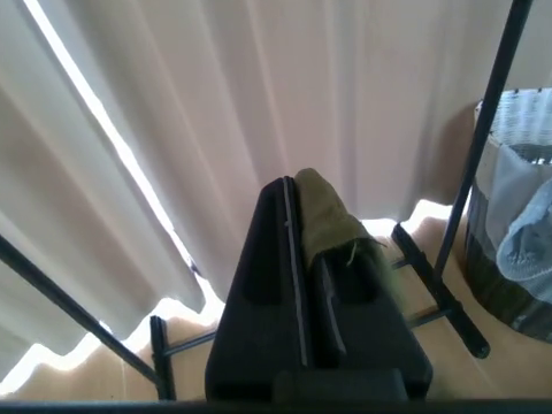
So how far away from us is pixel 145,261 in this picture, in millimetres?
863 mm
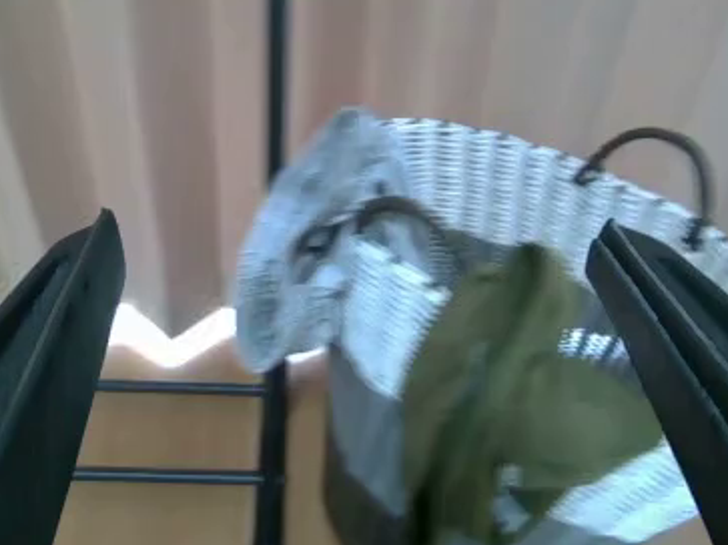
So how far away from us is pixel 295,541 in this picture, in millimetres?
778 mm
